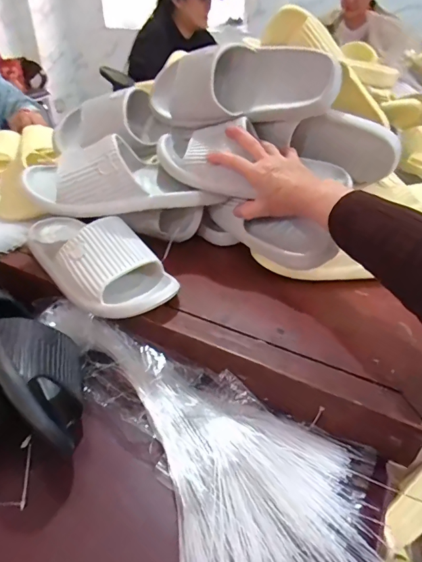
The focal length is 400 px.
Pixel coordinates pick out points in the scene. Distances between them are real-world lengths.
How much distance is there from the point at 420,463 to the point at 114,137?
3.754 ft

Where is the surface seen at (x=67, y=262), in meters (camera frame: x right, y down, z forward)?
(-0.182, -0.024, 0.510)

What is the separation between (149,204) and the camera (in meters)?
0.546

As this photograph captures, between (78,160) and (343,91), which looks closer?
(78,160)

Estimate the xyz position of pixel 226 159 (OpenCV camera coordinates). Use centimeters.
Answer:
(2.0, -16.3, 54.2)

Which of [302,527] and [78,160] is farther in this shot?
[78,160]

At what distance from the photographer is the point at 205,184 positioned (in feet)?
1.846

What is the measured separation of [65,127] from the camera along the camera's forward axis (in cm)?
64.7

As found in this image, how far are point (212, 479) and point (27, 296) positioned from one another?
0.389 m

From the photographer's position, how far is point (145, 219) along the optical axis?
610 millimetres

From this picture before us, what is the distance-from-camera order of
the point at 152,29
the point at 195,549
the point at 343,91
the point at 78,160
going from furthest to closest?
the point at 152,29 → the point at 343,91 → the point at 78,160 → the point at 195,549

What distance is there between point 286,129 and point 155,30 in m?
1.301

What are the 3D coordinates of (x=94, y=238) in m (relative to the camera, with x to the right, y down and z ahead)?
(-0.150, -0.055, 0.519)

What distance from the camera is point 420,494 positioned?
3.485ft

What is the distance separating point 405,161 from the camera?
0.717 meters

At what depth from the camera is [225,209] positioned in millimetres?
607

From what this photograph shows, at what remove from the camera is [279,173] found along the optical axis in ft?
1.707

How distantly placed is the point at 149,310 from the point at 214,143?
256mm

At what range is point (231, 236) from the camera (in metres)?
0.607

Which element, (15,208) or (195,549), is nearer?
(195,549)

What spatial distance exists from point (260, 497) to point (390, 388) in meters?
0.168

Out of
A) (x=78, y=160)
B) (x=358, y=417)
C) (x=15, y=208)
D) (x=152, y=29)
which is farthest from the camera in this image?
(x=152, y=29)

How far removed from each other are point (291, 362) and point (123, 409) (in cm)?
20.4
